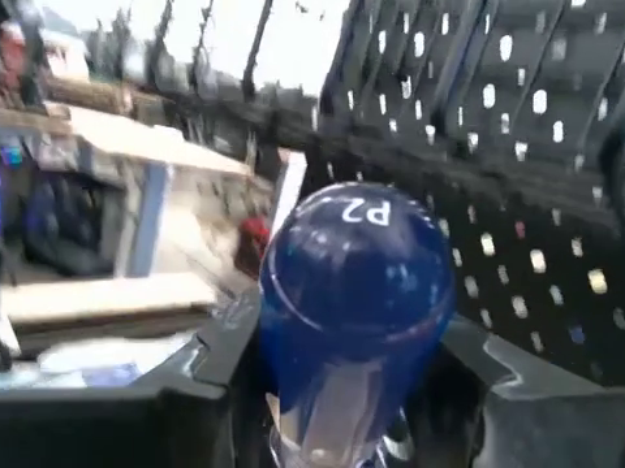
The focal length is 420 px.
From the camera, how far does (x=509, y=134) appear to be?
0.810 feet

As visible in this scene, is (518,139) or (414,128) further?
(414,128)

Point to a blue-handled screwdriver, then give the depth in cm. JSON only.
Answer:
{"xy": [356, 293], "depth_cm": 6.6}

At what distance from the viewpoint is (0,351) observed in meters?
0.391

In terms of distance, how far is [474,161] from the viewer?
10.10 inches

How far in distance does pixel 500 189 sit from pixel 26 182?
2540 mm

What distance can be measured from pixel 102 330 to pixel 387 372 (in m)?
0.498

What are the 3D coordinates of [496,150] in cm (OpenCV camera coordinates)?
(10.4, -4.8, 25.0)

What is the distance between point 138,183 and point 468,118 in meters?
2.089

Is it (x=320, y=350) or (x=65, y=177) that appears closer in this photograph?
(x=320, y=350)

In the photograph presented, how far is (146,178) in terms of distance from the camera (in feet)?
6.580

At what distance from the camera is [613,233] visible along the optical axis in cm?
21.6

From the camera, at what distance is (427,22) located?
274 millimetres

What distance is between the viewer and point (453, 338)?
0.076 meters

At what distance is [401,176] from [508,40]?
0.095 meters

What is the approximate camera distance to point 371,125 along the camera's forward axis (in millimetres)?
298

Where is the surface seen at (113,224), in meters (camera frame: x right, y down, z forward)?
(-1.044, -0.051, 2.138)
